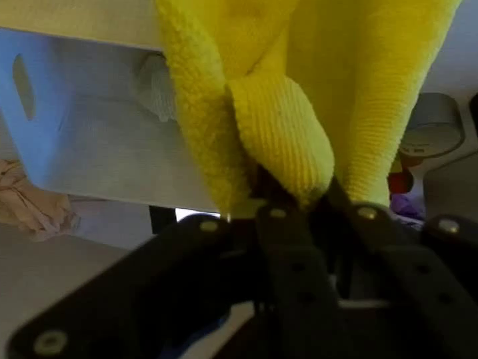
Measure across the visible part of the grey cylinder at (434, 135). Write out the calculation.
True size ≈ 9.6 cm
Endpoints: (426, 158), (449, 96)
Apparent size = √((449 - 426)² + (158 - 96)²) = 66 px
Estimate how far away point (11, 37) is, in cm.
49.2
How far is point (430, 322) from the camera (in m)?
0.082
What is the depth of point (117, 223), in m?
1.055
